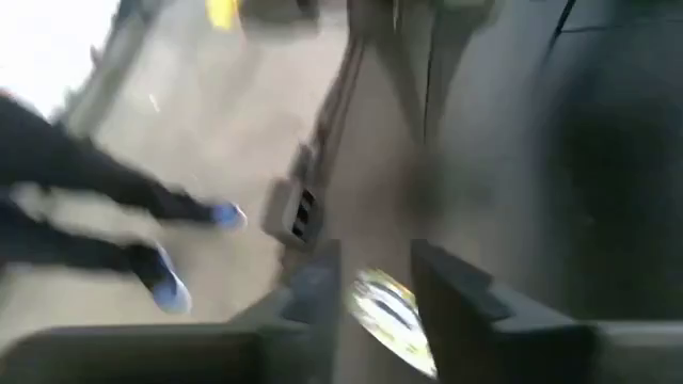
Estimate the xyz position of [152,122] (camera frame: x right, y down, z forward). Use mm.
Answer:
(-863, -313, 1521)

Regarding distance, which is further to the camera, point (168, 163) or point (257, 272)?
point (168, 163)

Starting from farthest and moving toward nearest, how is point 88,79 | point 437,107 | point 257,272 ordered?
point 88,79 → point 257,272 → point 437,107

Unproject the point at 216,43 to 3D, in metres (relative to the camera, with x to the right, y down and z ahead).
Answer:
(-0.621, -0.707, 1.627)

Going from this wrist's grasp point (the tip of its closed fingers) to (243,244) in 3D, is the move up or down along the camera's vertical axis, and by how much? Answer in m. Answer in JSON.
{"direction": "down", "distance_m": 0.165}

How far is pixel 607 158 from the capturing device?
28.9 centimetres

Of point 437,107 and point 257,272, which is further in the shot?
point 257,272

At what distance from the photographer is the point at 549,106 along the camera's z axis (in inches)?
12.47

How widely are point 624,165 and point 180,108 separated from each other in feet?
5.256

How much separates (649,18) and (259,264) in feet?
3.699

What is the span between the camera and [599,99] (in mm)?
309

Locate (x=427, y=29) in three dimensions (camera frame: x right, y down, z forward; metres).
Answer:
(0.038, -0.079, 0.166)

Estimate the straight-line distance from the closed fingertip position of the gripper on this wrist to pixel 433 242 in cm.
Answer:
19.6

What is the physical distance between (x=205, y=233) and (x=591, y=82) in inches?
48.54

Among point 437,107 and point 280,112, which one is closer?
point 437,107

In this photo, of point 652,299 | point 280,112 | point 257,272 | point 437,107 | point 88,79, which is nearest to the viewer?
point 437,107

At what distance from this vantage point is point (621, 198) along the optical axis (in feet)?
0.902

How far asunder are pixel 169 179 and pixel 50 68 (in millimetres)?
823

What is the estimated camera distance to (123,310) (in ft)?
4.068

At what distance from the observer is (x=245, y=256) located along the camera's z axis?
3.976 feet

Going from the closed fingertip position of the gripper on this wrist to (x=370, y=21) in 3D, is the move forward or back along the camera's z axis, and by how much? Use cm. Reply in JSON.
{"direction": "forward", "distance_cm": 5.0}

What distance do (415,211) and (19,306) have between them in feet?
5.703

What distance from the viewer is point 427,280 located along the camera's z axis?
0.287ft

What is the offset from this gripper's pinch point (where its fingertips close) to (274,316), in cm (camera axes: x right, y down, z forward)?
(-2.3, 0.3, -4.9)

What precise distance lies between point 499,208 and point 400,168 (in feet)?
0.305

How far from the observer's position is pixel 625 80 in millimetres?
311

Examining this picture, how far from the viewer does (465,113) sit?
1.089ft
